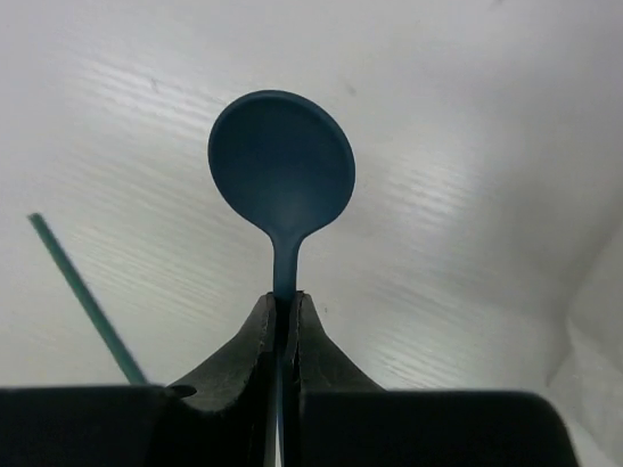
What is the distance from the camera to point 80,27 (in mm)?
213

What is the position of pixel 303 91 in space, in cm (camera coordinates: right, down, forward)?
(-0.4, -6.6, 21.2)

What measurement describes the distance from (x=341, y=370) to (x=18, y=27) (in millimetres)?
233

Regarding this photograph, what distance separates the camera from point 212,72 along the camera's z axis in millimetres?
213

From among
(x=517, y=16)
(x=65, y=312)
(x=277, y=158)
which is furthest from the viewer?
(x=65, y=312)

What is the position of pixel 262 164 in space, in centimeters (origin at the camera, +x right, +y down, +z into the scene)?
(-1.4, -1.9, 12.8)

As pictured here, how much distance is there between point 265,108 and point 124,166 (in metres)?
0.128

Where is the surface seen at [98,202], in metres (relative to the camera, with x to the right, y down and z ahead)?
(-0.107, -0.016, 0.224)

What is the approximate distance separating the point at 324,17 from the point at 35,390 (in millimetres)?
208

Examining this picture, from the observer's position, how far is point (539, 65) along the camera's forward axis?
8.10 inches

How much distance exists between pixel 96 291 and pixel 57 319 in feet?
0.091

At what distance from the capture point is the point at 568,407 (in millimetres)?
225

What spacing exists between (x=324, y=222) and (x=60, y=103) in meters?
0.163

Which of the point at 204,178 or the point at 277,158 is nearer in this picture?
the point at 277,158

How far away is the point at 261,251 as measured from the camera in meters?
0.223

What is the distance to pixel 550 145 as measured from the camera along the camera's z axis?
21.0 centimetres

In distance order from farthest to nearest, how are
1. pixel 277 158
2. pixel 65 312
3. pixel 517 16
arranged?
pixel 65 312
pixel 517 16
pixel 277 158

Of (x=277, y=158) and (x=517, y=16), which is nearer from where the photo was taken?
(x=277, y=158)

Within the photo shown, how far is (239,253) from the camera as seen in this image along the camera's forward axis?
223mm

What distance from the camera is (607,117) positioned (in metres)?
0.207

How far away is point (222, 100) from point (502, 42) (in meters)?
0.131

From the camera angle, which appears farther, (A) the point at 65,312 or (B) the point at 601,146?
(A) the point at 65,312

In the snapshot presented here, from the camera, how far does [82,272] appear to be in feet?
0.751
